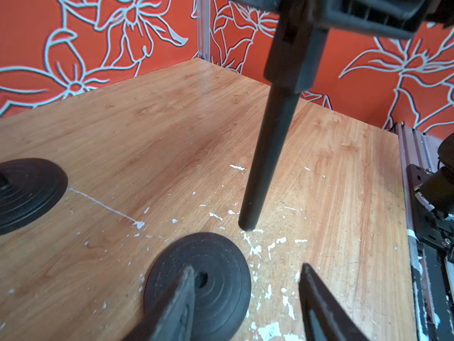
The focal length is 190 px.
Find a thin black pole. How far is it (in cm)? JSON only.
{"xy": [283, 98], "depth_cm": 9.5}
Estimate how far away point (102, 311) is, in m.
0.190
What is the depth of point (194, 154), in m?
0.363
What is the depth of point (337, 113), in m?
0.568
